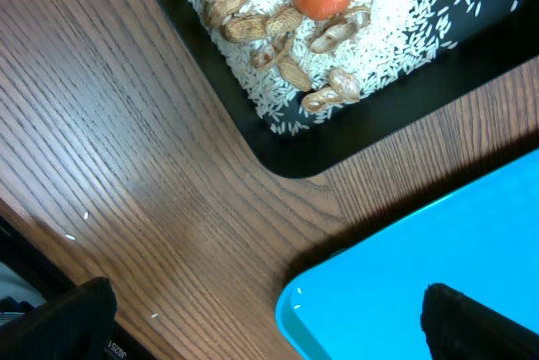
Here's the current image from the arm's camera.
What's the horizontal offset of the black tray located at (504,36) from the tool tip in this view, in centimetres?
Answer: 12.7 cm right
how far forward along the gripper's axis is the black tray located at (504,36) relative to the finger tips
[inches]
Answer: about 4.7 in
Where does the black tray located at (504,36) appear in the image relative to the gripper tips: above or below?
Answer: above
